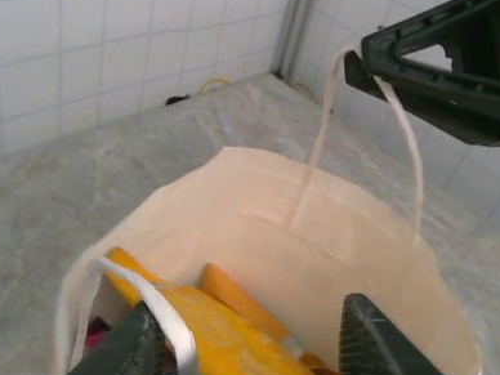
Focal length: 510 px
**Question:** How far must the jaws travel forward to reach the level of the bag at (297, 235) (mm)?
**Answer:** 197 mm from the fingertips.

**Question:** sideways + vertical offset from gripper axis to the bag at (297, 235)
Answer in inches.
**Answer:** Go 1.2 in right and 5.1 in down.

